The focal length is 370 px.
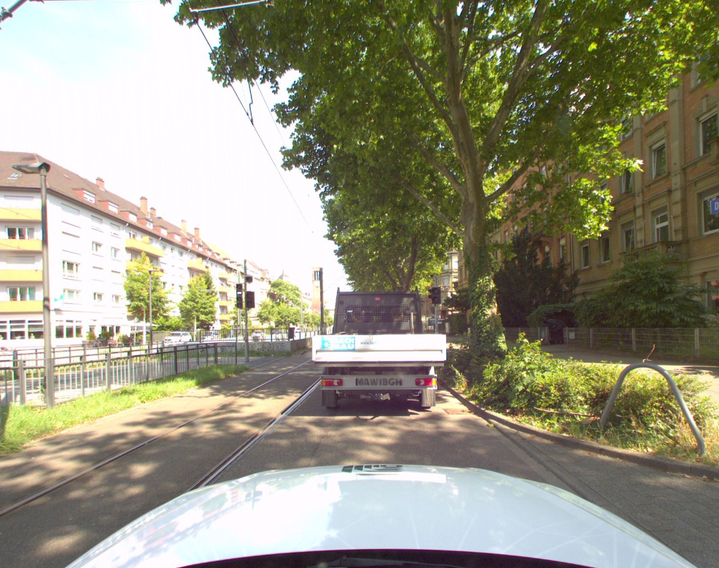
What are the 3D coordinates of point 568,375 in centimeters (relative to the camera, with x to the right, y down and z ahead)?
(373, 163, 640)

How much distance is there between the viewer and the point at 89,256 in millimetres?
42456

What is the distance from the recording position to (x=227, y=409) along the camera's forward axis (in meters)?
6.81

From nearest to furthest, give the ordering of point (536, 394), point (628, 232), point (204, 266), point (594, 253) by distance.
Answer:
point (536, 394), point (628, 232), point (594, 253), point (204, 266)

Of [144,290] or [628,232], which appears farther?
[144,290]

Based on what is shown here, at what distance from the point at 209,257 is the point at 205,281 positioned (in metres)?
15.8

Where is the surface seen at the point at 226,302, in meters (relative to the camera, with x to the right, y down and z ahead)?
(-27.68, 4.10, 77.78)

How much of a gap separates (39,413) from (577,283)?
26.8 metres

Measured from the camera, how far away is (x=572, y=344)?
17.0 metres

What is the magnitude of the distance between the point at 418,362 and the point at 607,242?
2481cm

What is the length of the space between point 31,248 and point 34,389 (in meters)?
38.8

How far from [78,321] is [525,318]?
44277 mm

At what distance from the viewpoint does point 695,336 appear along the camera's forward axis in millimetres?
10249

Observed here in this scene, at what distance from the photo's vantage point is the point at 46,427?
209 inches

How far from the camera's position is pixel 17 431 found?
17.2 feet

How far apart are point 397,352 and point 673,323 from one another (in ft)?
46.0

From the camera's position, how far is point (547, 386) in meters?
5.26

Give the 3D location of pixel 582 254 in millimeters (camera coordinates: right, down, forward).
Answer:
(16145, -2045, 26914)

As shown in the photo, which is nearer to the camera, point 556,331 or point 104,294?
point 556,331

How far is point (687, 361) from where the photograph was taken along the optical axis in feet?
34.3

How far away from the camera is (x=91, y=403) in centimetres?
690

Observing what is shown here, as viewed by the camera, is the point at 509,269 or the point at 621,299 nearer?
the point at 621,299

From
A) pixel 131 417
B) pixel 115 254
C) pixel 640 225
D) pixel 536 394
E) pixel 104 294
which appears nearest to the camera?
pixel 536 394
